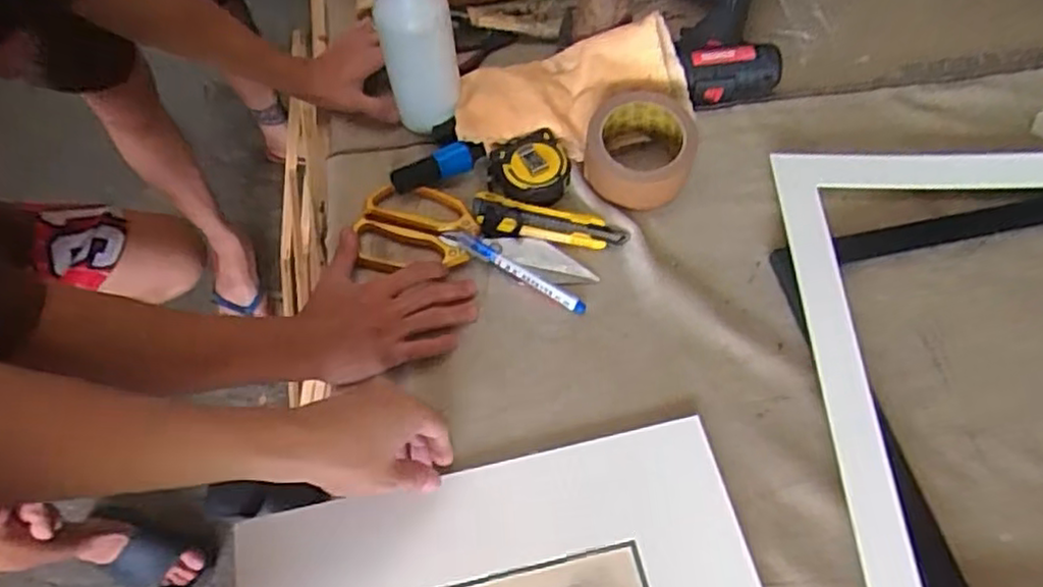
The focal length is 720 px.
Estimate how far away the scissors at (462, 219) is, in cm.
67.4
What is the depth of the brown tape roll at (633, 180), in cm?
69.4
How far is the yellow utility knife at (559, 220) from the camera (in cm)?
67.4
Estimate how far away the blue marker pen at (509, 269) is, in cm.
64.9
